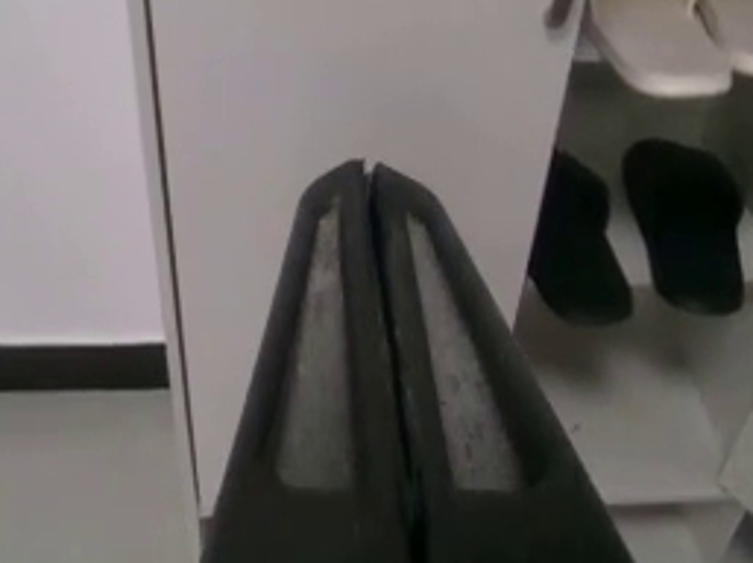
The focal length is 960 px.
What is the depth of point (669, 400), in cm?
90.7
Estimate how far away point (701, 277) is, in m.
0.73
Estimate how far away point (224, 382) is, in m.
0.68
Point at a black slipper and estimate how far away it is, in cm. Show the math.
Pixel: (681, 186)
Opposite edges: (640, 225), (736, 225)
Apparent size = 736 - 640 = 96 px
Actual size ≈ 7.4 cm
Depth = focal length · actual size / apparent size = 960 · 7.4 / 96 = 74.0 cm
